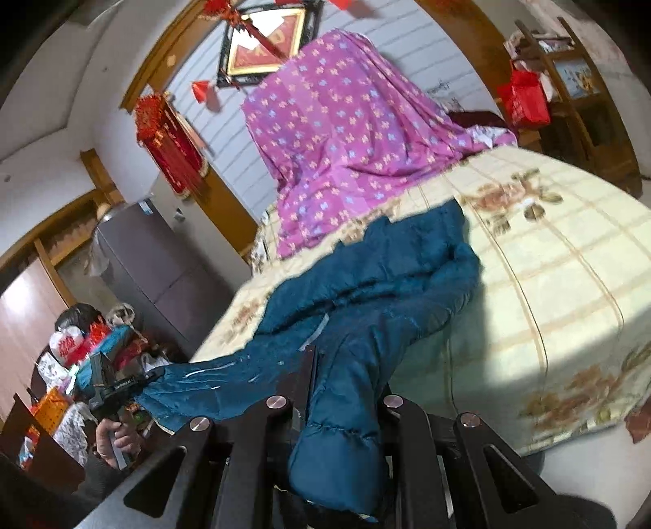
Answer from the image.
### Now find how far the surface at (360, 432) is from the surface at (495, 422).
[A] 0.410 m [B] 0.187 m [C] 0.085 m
B

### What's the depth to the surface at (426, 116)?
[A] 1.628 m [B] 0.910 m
B

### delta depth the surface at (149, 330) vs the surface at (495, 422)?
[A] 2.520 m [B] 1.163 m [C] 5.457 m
B

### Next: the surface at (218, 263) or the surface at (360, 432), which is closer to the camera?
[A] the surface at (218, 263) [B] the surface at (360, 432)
B

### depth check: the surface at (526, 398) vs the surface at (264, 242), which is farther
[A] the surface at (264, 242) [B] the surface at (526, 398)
A

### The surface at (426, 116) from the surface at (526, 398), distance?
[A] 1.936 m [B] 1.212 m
B

